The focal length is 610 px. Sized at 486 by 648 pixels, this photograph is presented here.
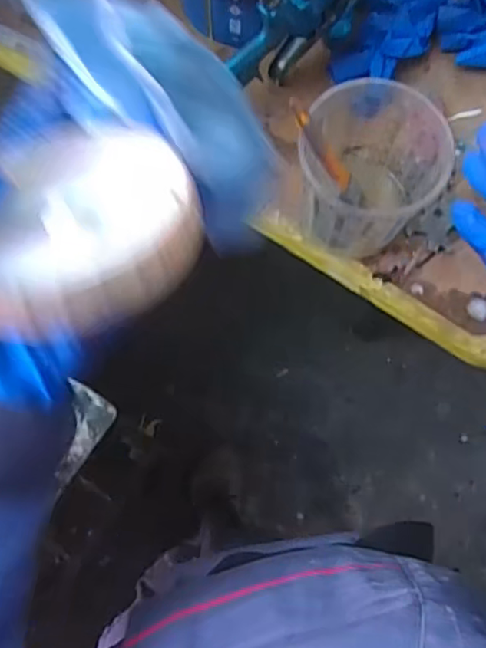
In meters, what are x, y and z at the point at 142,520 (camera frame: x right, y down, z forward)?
(-0.196, 0.383, 1.200)

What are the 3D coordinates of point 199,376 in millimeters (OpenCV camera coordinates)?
(-88, 107, 1233)

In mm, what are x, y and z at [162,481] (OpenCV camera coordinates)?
(-159, 312, 1217)

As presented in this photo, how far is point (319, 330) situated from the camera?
4.255ft

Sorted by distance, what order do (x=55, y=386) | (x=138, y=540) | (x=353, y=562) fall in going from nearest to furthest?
(x=55, y=386), (x=353, y=562), (x=138, y=540)

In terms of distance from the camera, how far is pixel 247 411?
126.5 centimetres

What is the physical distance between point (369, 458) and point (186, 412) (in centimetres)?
40.6

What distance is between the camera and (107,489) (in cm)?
106.2

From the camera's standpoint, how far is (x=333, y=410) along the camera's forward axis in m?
1.311

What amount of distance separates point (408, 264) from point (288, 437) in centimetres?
82.4

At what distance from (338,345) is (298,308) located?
120 mm

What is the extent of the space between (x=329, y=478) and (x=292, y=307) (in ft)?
1.185

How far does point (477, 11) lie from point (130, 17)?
1.409 ft

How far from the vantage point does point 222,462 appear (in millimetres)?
1228

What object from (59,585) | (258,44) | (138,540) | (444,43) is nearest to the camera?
(258,44)

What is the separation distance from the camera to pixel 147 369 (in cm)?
120.6

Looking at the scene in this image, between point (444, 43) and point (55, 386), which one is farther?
point (444, 43)

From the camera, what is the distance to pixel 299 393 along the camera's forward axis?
130.8 cm

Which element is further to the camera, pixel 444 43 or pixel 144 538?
pixel 144 538

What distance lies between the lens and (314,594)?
12.47 inches

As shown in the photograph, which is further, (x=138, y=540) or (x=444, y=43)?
(x=138, y=540)

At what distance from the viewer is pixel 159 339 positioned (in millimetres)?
1211

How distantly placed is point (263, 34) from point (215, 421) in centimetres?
86.4
